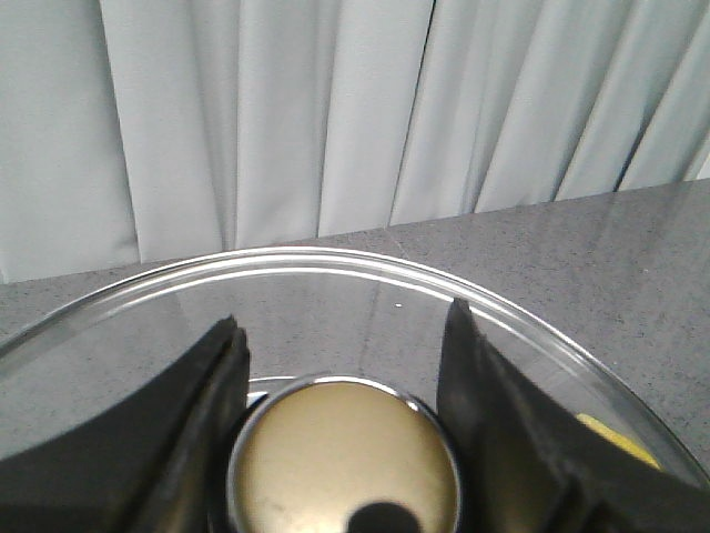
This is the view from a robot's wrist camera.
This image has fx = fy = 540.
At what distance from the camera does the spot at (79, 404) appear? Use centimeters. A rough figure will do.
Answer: 41 cm
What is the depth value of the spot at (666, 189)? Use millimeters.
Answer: 843 mm
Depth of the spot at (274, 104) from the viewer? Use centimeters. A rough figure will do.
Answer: 51 cm
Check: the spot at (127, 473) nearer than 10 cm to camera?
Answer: yes
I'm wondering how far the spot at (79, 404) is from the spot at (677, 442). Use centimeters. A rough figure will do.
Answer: 39 cm
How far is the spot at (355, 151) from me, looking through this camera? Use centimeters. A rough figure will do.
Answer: 57 cm
